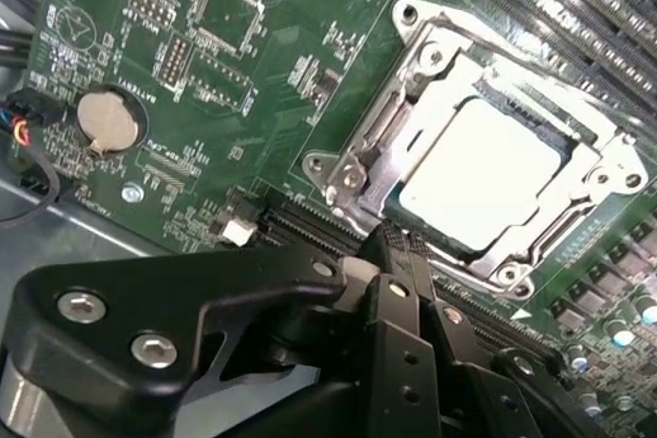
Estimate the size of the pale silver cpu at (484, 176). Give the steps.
Actual size: about 4.4 cm
Edges: (444, 233), (521, 124)
Apparent size = sqrt((521 - 444)^2 + (233 - 124)^2) = 133 px
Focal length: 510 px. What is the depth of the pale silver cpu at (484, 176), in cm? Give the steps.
Depth = focal length * actual size / apparent size = 510 * 4.4 / 133 = 16.9 cm
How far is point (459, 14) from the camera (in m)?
0.14
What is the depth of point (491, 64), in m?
0.15
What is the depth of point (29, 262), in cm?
16.7
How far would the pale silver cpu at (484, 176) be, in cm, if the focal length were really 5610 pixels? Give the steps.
Depth = focal length * actual size / apparent size = 5610 * 4.4 / 133 = 185.6 cm
